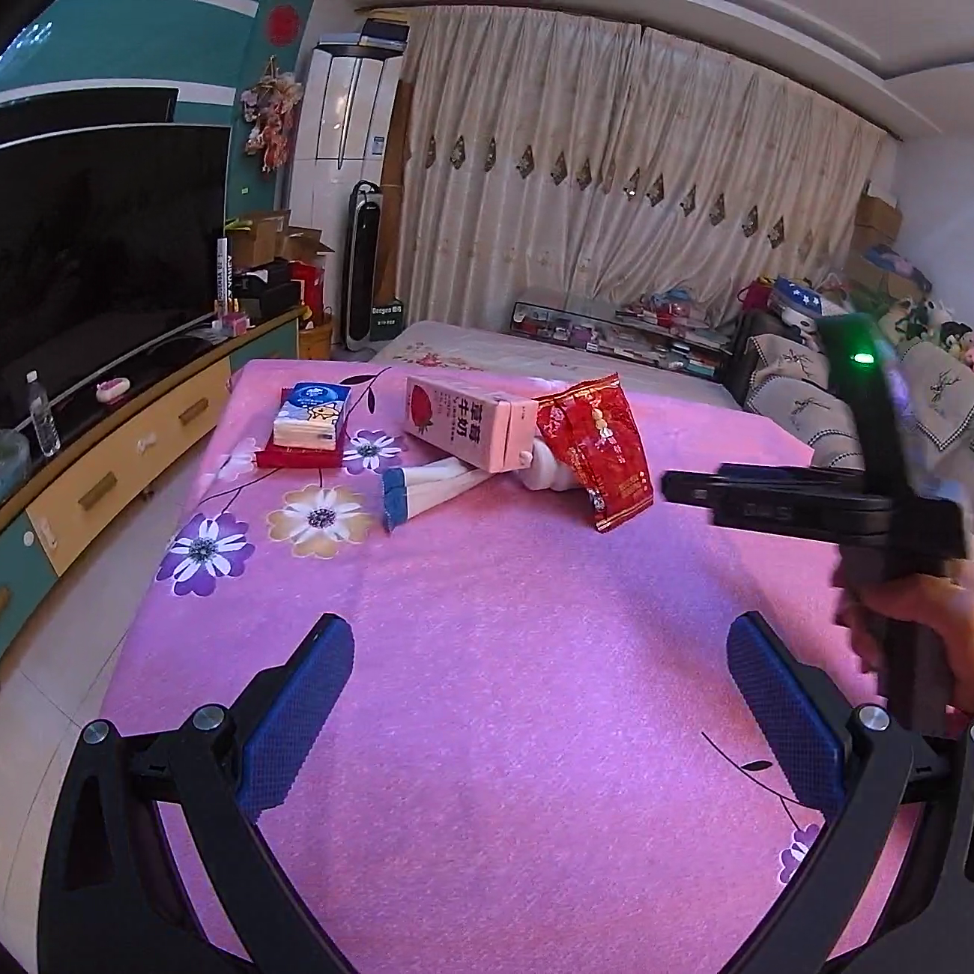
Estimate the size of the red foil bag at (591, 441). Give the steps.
Real size ≈ 10.9 cm
Opposite edges: (573, 386), (620, 524)
Size in pixels = √((620 - 573)² + (524 - 386)²) = 146 px
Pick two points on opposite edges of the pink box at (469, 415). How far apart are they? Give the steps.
Real size ≈ 5.3 cm
Opposite edges: (458, 458), (477, 386)
Size in pixels = √((477 - 458)² + (458 - 386)²) = 74 px
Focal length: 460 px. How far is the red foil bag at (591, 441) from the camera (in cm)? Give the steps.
Depth = focal length × real size / size in pixels = 460 × 10.9 / 146 = 34.3 cm
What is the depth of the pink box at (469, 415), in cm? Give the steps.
Depth = focal length × real size / size in pixels = 460 × 5.3 / 74 = 32.9 cm
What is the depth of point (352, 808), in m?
0.15
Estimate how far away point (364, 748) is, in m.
0.17
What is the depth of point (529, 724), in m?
0.20
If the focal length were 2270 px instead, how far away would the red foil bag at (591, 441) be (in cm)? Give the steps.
Depth = focal length × real size / size in pixels = 2270 × 10.9 / 146 = 169.5 cm
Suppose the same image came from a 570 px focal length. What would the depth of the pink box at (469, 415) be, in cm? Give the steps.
Depth = focal length × real size / size in pixels = 570 × 5.3 / 74 = 40.8 cm
